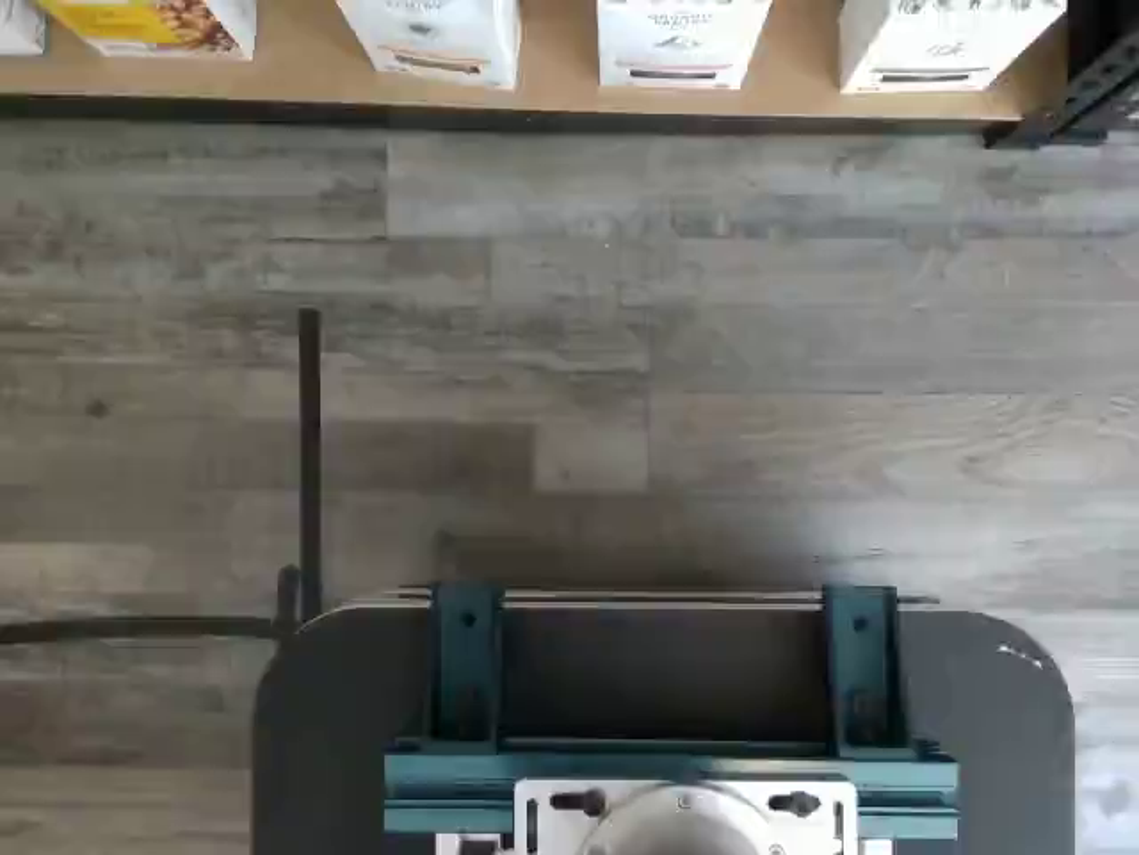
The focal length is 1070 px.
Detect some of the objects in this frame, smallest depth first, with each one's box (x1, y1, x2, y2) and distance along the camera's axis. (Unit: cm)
white bag: [840, 0, 1066, 93]; 79.6 cm
white bag: [598, 0, 771, 89]; 81.2 cm
wooden shelf: [0, 0, 1066, 121]; 92.6 cm

